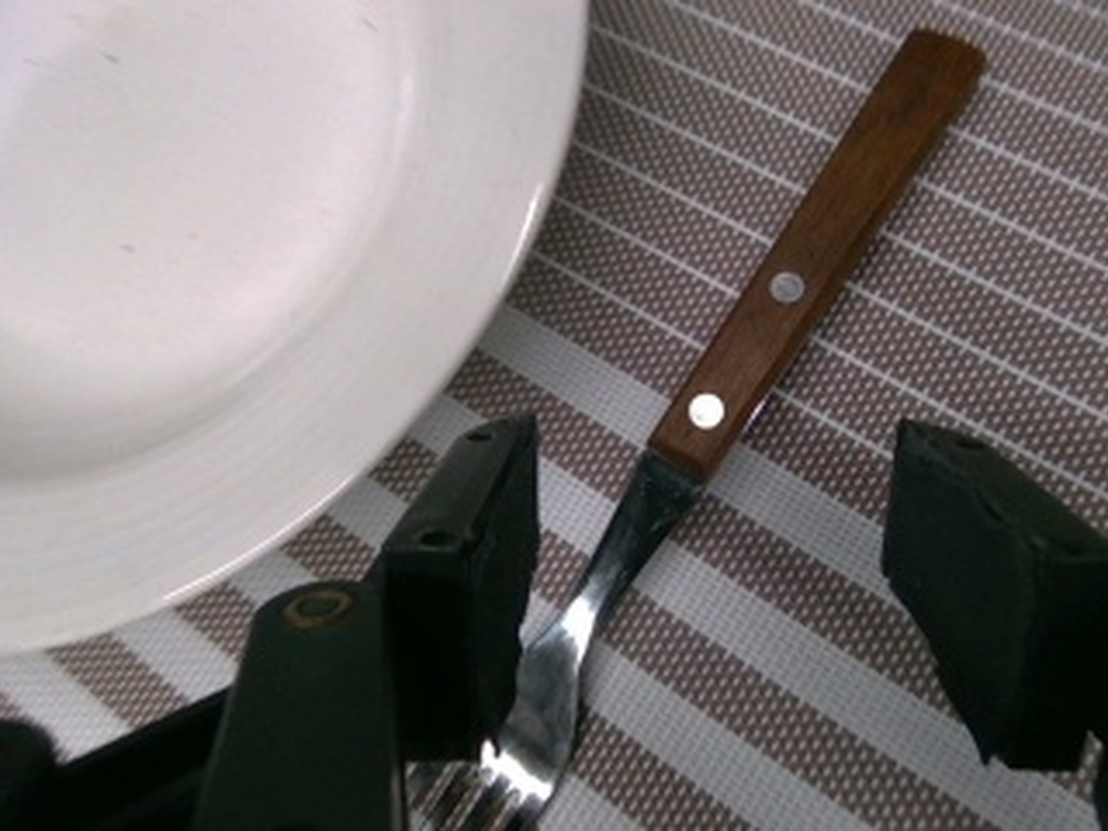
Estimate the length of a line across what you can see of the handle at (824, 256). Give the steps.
True size ≈ 1.5 cm
Endpoints: (782, 229), (849, 272)
Apparent size = √((849 - 782)² + (272 - 229)²) = 80 px
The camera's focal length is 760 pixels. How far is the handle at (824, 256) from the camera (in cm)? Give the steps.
Depth = focal length · true size / apparent size = 760 · 1.5 / 80 = 14.2 cm
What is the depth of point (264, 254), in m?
0.161
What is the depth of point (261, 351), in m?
0.153
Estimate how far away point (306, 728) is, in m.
0.054
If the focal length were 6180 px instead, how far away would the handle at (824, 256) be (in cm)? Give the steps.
Depth = focal length · true size / apparent size = 6180 · 1.5 / 80 = 115.9 cm
